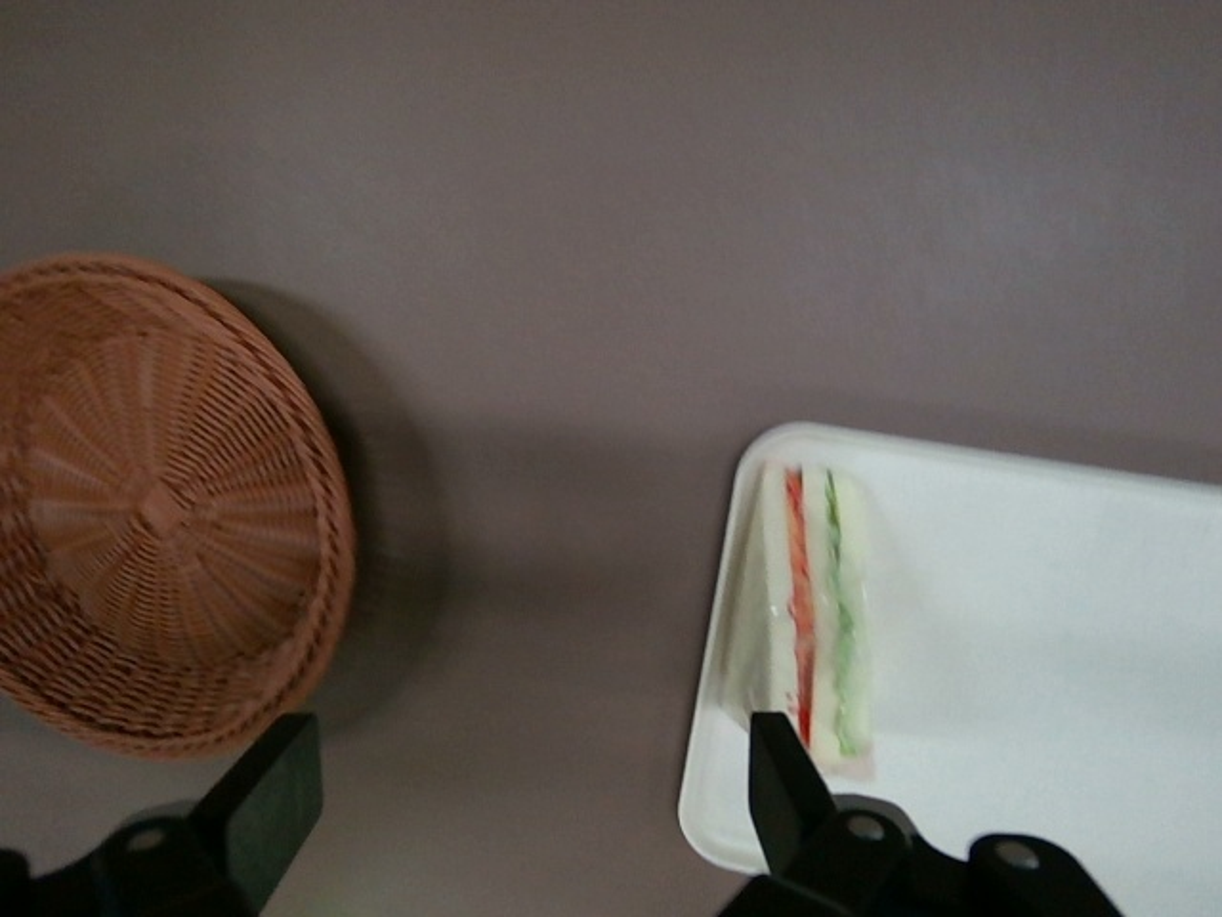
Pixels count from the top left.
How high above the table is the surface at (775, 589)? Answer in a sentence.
Its height is 20 mm.
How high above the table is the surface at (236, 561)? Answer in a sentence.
It's 18 mm up.
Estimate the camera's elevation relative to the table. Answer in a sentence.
The camera is at 396 mm.
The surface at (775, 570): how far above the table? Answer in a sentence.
Its height is 17 mm.
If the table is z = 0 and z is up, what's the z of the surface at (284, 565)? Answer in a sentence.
Its height is 18 mm.
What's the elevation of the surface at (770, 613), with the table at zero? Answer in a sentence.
Its height is 24 mm.
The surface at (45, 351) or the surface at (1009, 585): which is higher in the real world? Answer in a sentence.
The surface at (45, 351) is higher.
